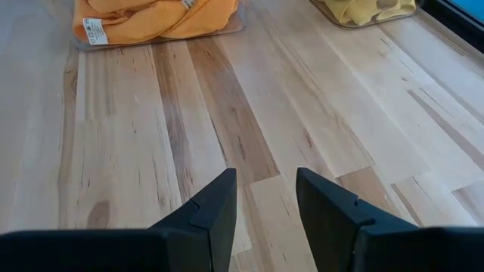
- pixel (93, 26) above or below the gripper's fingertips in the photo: Above.
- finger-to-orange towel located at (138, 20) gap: 28 centimeters.
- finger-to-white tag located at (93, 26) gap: 30 centimeters.
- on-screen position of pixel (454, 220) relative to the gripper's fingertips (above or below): Below.
